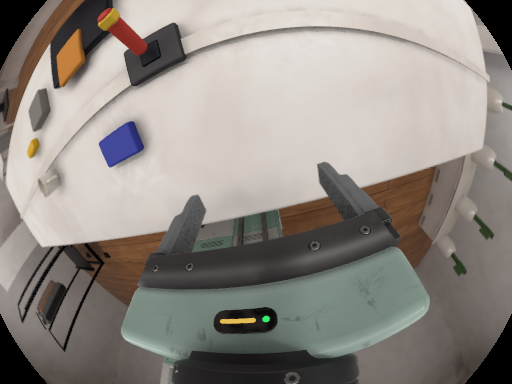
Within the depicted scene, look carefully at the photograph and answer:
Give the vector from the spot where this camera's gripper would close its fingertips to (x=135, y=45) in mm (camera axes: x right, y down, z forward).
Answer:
(-215, -256, 14)

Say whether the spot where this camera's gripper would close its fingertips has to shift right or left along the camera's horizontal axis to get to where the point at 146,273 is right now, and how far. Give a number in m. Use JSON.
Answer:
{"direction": "left", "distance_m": 0.054}

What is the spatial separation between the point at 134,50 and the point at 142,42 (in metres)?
0.02

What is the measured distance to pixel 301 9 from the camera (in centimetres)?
20.0

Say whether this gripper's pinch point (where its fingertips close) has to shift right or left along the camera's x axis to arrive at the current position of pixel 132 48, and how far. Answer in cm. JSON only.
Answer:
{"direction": "left", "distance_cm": 22.3}

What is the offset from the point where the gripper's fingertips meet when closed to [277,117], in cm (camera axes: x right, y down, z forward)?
(4.3, -15.3, 18.0)

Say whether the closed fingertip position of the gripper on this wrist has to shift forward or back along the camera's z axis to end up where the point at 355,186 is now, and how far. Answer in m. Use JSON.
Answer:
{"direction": "back", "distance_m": 0.055}

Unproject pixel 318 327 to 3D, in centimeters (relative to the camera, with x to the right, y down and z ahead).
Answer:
(1.6, 3.4, 3.2)

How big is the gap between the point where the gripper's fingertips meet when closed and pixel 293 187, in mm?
283

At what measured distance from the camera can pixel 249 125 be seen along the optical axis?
34.1 centimetres

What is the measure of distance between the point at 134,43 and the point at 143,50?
0.03 meters

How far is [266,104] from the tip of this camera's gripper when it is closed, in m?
0.24

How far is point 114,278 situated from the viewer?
2.42 meters

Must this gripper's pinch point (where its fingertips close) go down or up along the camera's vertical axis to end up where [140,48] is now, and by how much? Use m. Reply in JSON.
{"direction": "up", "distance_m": 0.257}

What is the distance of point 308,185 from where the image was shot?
41.9 cm

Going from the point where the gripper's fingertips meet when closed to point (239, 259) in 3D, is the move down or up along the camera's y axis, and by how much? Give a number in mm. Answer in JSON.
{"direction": "down", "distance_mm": 29}

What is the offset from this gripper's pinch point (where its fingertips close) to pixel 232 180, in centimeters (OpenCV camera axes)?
(-5.8, -2.4, 25.4)

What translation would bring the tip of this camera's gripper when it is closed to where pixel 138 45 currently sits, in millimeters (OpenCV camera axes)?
(-211, -258, 18)

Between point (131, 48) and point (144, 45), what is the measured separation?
0.03 m

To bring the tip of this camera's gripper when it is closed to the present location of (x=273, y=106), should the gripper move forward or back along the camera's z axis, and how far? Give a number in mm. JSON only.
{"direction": "forward", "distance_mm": 168}
